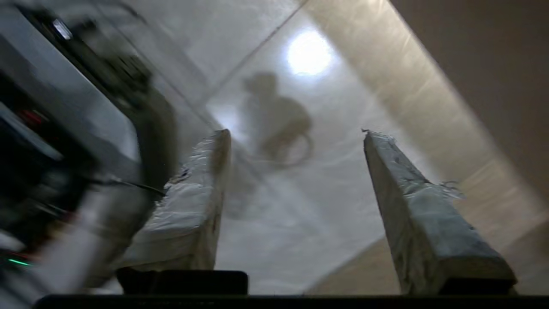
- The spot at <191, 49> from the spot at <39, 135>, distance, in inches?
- 12.7 in.
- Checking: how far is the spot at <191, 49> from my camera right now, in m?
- 0.598 m.
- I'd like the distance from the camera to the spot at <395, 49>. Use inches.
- 22.2 in.
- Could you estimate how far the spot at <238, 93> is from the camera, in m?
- 0.609 m.
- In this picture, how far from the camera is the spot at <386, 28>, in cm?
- 55.6 cm.
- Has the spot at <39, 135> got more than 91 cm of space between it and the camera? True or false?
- False.
